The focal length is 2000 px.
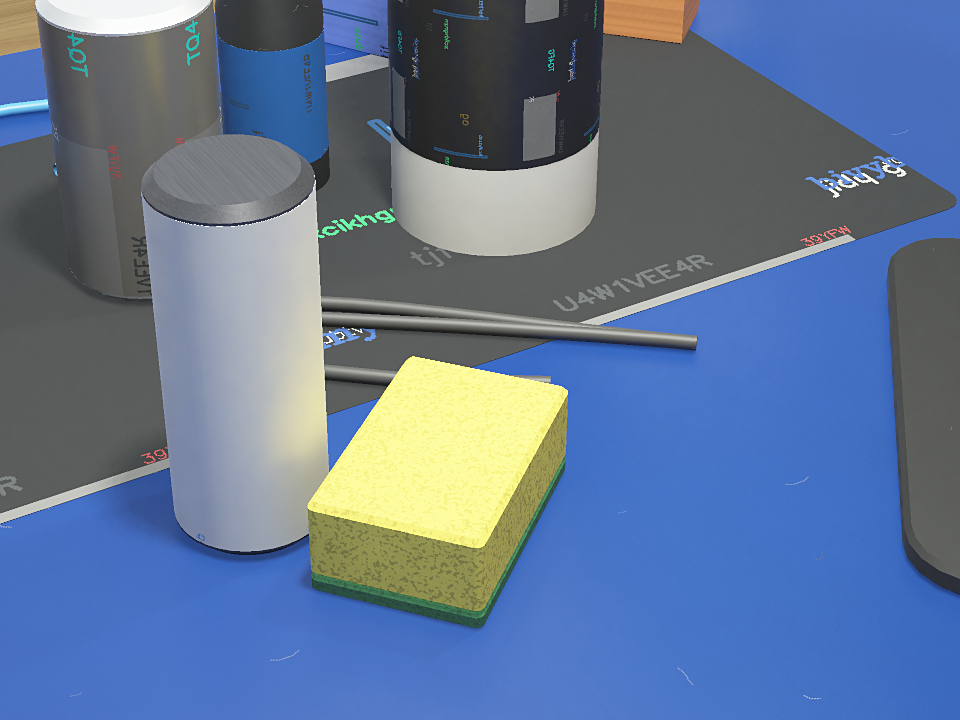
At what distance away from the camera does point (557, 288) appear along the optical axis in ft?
2.645

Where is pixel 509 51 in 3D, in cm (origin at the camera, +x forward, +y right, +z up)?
(77.5, 1.1, 12.0)

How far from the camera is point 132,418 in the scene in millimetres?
731

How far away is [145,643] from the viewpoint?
631mm

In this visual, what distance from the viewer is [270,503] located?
0.651 metres

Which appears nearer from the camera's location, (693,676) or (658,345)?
(693,676)

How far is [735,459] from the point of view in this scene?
2.336ft

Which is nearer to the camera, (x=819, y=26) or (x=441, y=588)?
(x=441, y=588)

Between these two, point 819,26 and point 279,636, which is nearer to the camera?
point 279,636

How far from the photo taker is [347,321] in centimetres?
77.8

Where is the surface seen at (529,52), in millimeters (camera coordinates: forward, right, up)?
(777, 19, 120)

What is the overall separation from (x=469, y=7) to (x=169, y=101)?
0.120 metres

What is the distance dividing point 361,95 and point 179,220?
1.201 ft

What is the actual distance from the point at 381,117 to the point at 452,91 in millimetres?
146

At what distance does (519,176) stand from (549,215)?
2.5 cm

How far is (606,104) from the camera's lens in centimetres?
94.2

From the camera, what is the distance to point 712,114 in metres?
0.933
